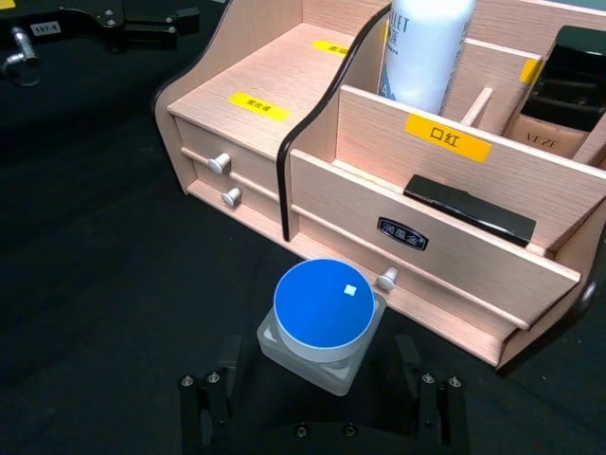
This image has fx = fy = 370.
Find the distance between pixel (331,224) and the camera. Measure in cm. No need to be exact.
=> 24 centimeters.
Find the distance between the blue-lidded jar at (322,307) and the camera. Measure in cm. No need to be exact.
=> 20 centimeters.
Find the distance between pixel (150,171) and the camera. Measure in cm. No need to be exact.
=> 35 centimeters.
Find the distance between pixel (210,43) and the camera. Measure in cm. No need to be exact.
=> 28 centimeters.
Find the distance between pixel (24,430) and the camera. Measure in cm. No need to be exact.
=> 21 centimeters.
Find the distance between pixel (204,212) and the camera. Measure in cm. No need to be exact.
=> 31 centimeters.
